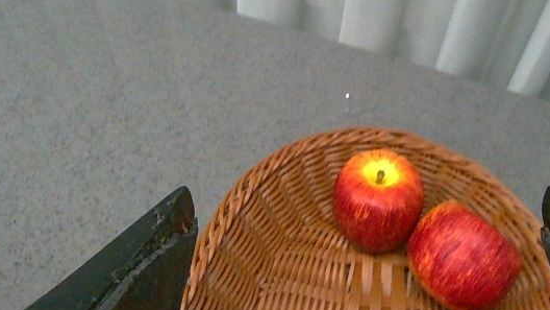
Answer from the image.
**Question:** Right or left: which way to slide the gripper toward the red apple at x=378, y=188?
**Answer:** Right

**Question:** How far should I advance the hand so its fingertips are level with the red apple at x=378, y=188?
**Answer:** 5.9in

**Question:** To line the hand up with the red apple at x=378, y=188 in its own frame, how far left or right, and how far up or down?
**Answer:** Right: 1.2in, down: 5.1in

